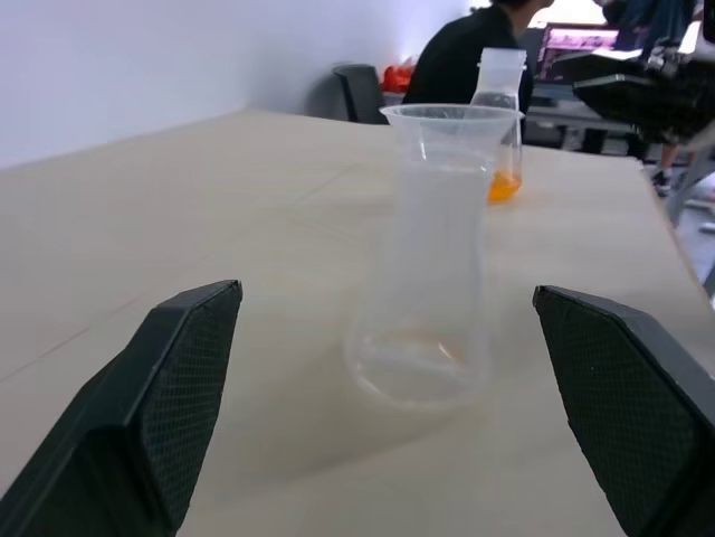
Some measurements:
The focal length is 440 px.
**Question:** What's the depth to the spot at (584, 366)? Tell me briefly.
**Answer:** In camera coordinates, the spot at (584, 366) has a depth of 82 millimeters.

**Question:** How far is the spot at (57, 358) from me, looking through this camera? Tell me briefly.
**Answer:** The range from the camera to the spot at (57, 358) is 248 millimeters.

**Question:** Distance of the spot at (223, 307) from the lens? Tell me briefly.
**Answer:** In this image, the depth of the spot at (223, 307) is roughly 92 millimeters.

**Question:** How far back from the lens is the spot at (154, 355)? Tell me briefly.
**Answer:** In camera coordinates, the spot at (154, 355) has a depth of 65 millimeters.

